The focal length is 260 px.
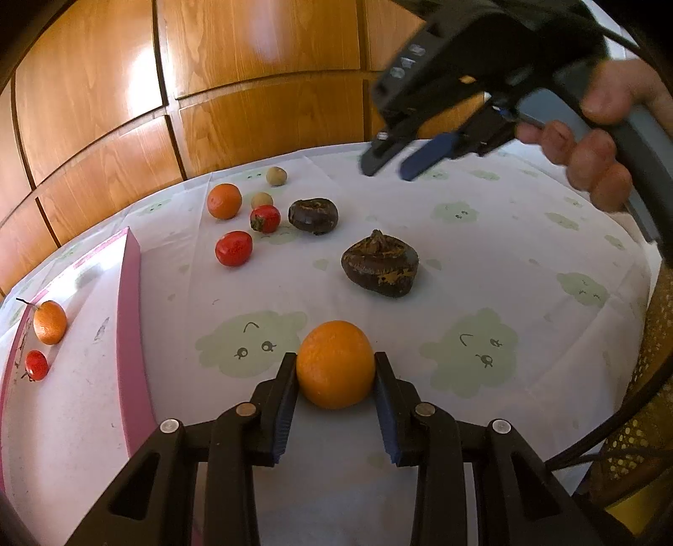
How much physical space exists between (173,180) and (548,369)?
1.898 feet

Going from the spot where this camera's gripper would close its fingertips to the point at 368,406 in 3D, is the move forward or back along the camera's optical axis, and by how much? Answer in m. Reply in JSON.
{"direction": "back", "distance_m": 0.024}

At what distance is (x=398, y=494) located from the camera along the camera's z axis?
0.076m

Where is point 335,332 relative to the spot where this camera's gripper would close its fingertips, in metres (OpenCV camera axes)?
(0.001, -0.018, -0.024)

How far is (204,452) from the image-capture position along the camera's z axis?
6.1 centimetres

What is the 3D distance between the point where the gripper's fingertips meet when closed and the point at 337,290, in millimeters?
50

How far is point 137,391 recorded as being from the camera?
3.70 inches

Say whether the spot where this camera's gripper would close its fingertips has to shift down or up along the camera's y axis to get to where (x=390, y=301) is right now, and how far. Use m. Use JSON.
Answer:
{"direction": "up", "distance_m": 0.030}

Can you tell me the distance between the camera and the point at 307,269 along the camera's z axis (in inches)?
7.15

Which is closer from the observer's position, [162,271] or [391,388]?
[391,388]

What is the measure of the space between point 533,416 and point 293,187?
1.049ft

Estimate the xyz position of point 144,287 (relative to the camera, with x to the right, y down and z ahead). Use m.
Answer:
(-0.161, -0.004, 0.177)

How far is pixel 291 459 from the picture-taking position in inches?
3.55

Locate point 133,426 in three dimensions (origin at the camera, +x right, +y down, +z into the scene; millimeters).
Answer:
(-82, 55, 72)

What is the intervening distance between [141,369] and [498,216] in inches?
13.35

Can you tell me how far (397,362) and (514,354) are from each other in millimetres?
71

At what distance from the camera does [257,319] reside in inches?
5.89

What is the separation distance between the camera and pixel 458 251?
0.188 meters

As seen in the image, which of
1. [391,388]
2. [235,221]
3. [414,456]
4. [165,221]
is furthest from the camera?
[165,221]

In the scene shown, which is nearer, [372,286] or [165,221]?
[372,286]

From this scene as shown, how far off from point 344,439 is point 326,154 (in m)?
0.426

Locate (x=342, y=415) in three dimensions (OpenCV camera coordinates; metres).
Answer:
(0.004, 0.054, 0.105)

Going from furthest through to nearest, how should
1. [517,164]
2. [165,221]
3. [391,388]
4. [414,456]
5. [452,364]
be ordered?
[517,164], [165,221], [452,364], [391,388], [414,456]

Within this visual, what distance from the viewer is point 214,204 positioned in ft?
0.766

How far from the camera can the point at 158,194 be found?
35.2 centimetres

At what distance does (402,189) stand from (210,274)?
0.747ft

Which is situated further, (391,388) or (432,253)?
(432,253)
